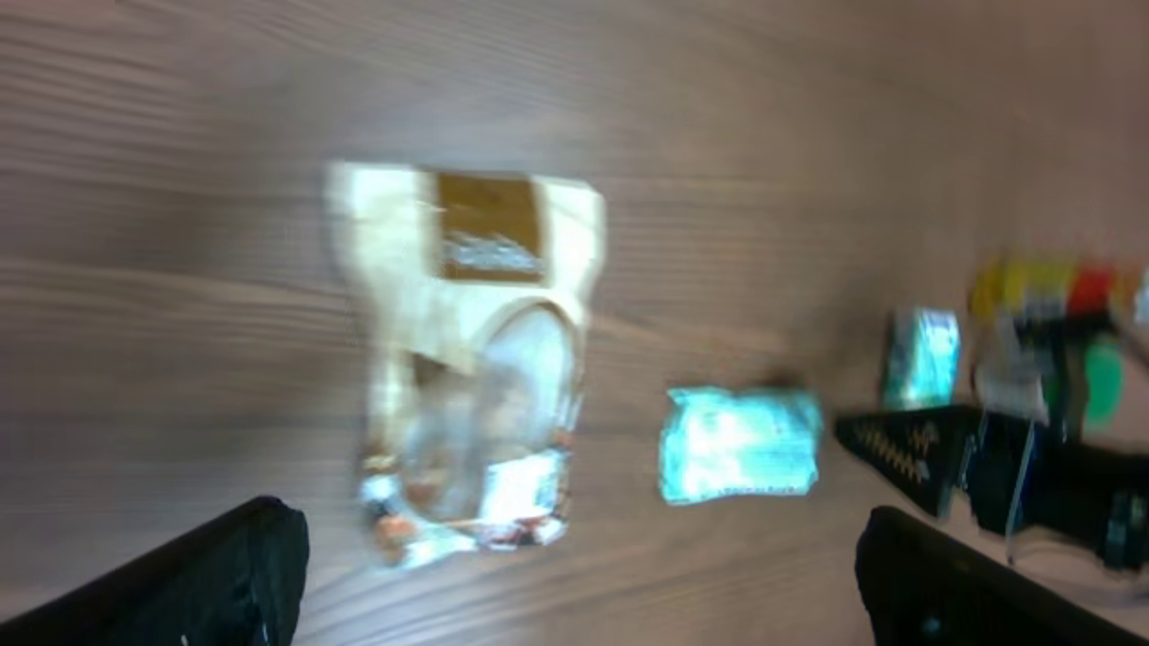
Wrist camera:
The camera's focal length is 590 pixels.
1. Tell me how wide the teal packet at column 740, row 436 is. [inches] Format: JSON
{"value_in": 2.9}
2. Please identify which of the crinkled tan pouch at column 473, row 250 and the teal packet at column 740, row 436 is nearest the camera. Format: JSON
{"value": "crinkled tan pouch"}
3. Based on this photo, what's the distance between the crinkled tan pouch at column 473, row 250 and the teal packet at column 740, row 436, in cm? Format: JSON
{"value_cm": 23.5}
